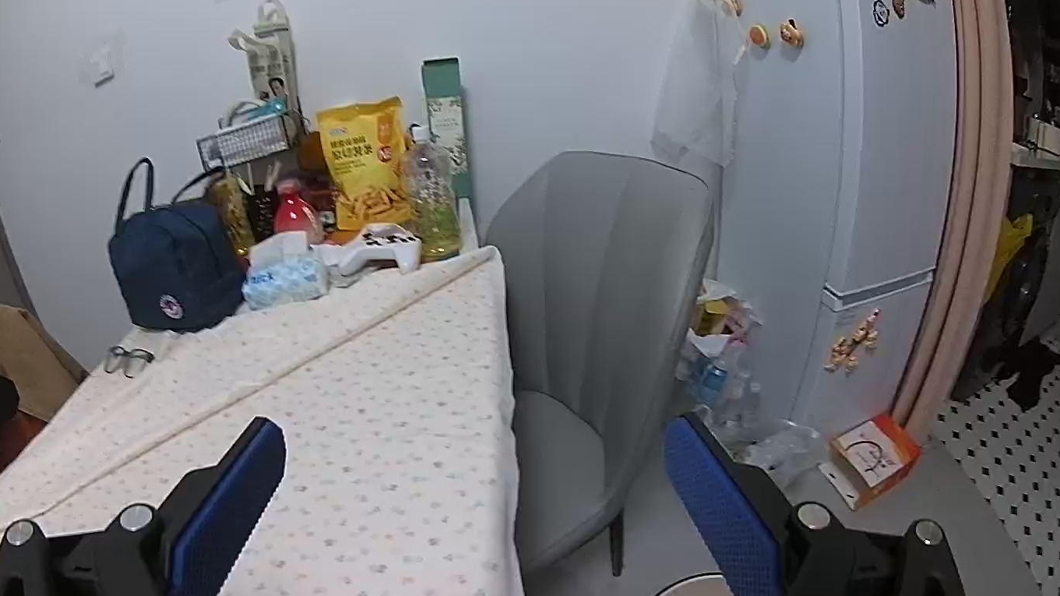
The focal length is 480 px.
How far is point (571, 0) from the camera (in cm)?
105.6
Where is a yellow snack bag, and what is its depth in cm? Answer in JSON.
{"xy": [361, 139], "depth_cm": 99.3}
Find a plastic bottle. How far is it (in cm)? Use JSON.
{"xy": [426, 167], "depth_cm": 81.1}
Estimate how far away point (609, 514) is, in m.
0.674
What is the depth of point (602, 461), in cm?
75.9
